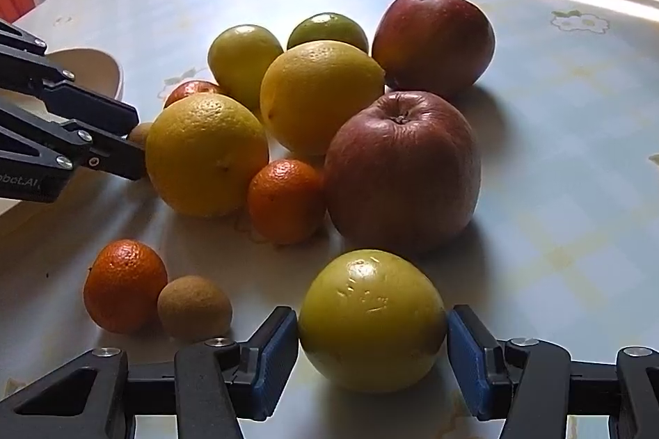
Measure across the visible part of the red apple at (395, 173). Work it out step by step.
True size: about 6.0 cm
Edges: (324, 173), (480, 173)
Size in pixels = 480 - 324 = 156 px
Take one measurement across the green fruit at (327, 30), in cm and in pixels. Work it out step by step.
True size: about 4.1 cm
Edges: (294, 29), (365, 33)
Size in pixels = sqrt((365 - 294)^2 + (33 - 29)^2) = 71 px
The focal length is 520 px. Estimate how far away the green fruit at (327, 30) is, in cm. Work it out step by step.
Depth = focal length * true size / size in pixels = 520 * 4.1 / 71 = 30.0 cm
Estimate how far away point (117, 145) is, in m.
0.222
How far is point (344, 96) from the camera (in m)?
0.234
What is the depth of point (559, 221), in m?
0.219
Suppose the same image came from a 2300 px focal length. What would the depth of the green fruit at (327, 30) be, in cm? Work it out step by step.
Depth = focal length * true size / size in pixels = 2300 * 4.1 / 71 = 132.8 cm
